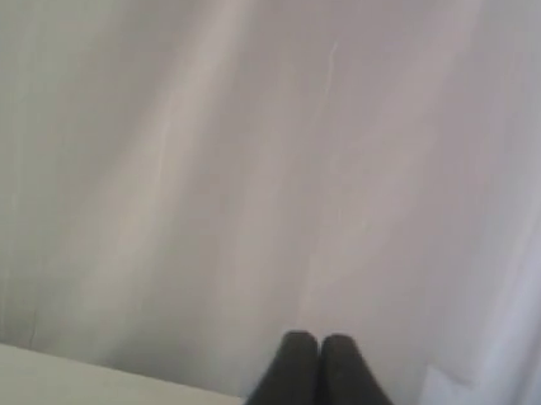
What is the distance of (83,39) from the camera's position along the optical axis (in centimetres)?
92.7

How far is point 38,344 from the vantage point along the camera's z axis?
105.4 centimetres

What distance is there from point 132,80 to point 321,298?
0.43m

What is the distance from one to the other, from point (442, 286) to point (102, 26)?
62.7 cm

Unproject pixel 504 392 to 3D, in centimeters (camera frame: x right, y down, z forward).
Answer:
(37.1, 30.2, 96.9)

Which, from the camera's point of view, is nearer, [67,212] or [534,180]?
[534,180]

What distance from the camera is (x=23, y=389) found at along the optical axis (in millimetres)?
897

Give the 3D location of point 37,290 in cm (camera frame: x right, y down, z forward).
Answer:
(-36.9, 14.0, 103.4)

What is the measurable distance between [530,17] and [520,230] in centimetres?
30.0

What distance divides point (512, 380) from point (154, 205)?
622 millimetres

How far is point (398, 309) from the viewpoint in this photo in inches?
37.52

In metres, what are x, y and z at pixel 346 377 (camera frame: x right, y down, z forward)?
(0.011, 0.025, 0.087)

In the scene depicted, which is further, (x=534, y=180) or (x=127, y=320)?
(x=127, y=320)

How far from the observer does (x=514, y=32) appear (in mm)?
834

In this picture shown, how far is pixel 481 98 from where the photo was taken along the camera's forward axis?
860 mm

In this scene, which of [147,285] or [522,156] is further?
[147,285]

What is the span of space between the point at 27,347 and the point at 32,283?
0.365 ft

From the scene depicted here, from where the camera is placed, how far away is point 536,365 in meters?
0.94

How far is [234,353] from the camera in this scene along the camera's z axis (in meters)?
1.00

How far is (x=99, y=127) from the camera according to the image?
95.5cm

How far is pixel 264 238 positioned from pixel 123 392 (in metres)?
0.30
